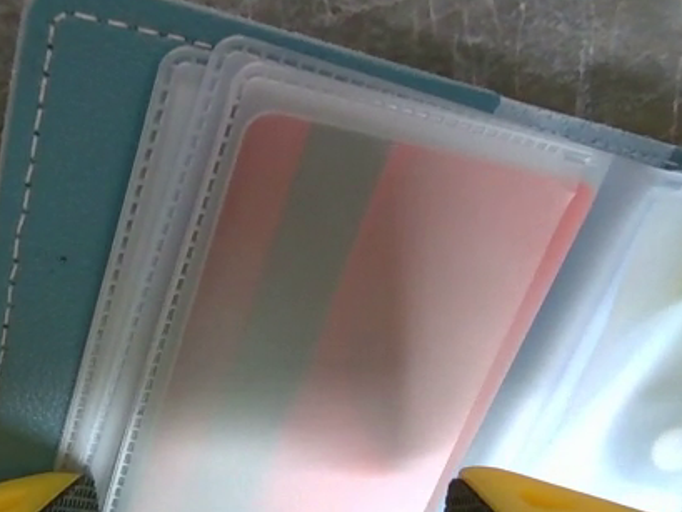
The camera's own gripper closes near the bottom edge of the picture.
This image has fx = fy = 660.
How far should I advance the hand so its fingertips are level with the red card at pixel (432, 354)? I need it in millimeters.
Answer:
around 12 mm
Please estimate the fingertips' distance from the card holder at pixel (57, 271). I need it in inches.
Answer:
around 1.7 in
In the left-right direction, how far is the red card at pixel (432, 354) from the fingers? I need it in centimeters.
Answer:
right 2.4 cm
